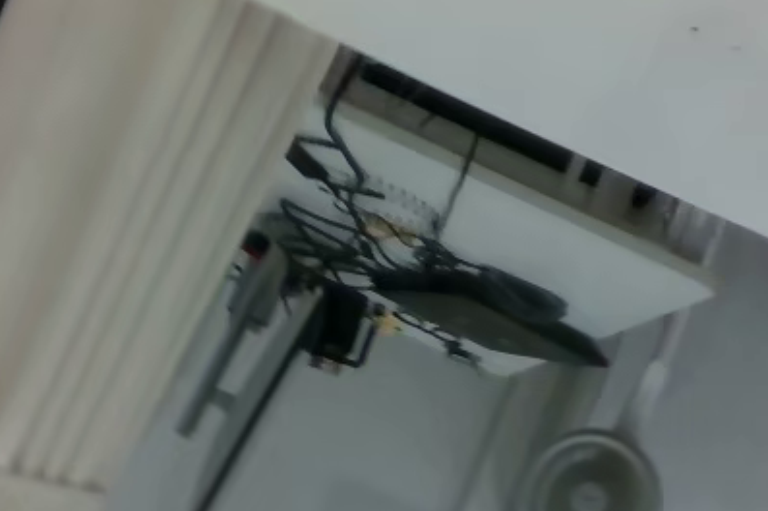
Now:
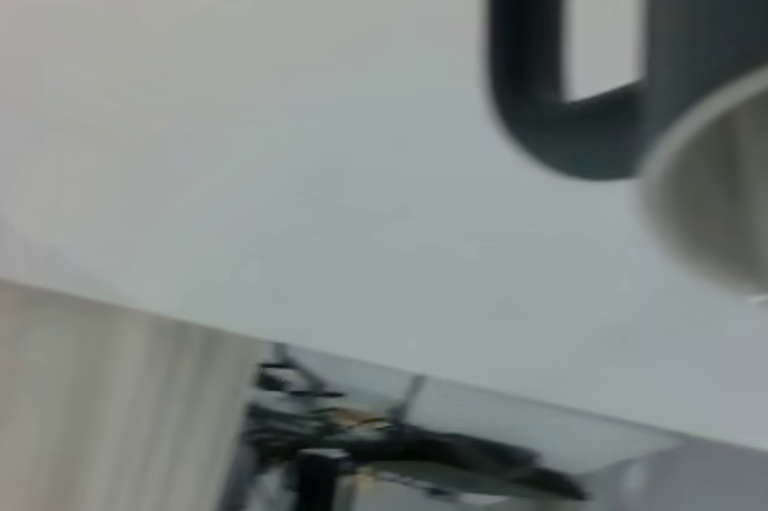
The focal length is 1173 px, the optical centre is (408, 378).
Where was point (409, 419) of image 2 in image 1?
[443, 239]
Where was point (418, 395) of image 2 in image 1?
[457, 207]
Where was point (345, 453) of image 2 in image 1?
[372, 283]
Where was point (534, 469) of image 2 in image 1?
[556, 322]
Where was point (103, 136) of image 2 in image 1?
out of view
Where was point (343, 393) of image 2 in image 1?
[382, 195]
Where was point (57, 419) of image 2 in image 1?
[108, 74]
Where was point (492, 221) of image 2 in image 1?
out of view
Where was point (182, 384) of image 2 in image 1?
[237, 75]
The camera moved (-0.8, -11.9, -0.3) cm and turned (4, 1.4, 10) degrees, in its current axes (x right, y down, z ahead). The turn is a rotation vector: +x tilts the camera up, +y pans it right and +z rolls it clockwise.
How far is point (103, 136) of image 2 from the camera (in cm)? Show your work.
Match in image 1: out of view, so can't triangulate
Depth ≈ 40.6 cm
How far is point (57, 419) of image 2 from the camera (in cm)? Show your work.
Match in image 1: (108, 74)
Lens distortion: small
Corrected for the turn = (108, 74) rotated by (-4, -1.4, -10) degrees = (41, 216)
Disparity in y = 216 - 419 = -203 px
Pixels from centre = 216 - 378 = -162 px
Depth = (focal length * move down - pixels from centre * move ahead) / disparity = (1173 * (-11.9) - (-162) * (-0.3)) / (-203) = (-13958.7 - 48.6) / (-203) = -14007.3 / (-203) = 69.0 cm
